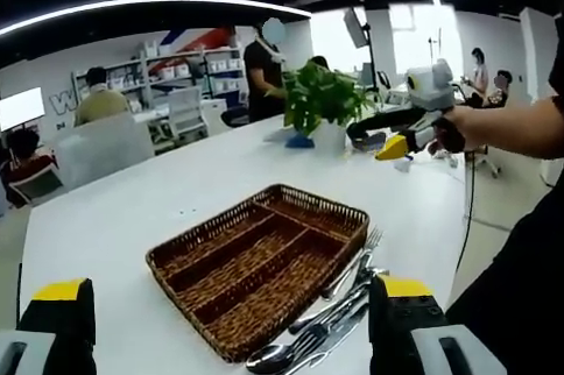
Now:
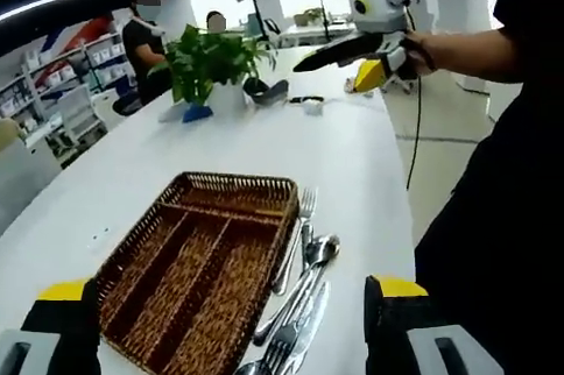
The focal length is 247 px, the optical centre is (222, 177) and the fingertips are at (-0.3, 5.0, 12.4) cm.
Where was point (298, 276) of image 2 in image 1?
[347, 290]
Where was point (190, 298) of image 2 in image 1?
[251, 279]
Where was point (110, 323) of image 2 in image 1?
[170, 276]
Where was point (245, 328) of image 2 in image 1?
[285, 316]
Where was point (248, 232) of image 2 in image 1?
[318, 245]
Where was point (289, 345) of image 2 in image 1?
[317, 341]
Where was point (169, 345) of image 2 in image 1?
[213, 311]
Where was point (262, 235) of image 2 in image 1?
[329, 252]
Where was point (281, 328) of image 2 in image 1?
[316, 326]
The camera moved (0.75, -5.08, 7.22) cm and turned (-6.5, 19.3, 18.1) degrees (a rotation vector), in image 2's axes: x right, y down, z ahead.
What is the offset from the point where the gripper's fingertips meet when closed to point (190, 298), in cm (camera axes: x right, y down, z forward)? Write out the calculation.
Match in image 1: (251, 279)
Lens distortion: too large to triangulate
Estimated depth ≈ 29.4 cm
Right of the camera ≈ -4.2 cm
Down from the camera ≈ 15.9 cm
From the fingertips = (right, down, depth) − fingertips = (-4.2, 15.9, 29.4) − (-0.3, 5.0, 12.4) = (-3.9, 10.9, 17.0) cm
Would closing now pinch that exact spot? no
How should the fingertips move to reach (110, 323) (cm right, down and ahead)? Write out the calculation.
Match in image 1: (170, 276)
Lens distortion: too large to triangulate
Estimated depth ≈ 27.4 cm
Right of the camera ≈ -15.7 cm
Down from the camera ≈ 20.3 cm
From the fingertips = (right, down, depth) − fingertips = (-15.7, 20.3, 27.4) − (-0.3, 5.0, 12.4) = (-15.4, 15.3, 15.0) cm
Would closing now pinch that exact spot? no
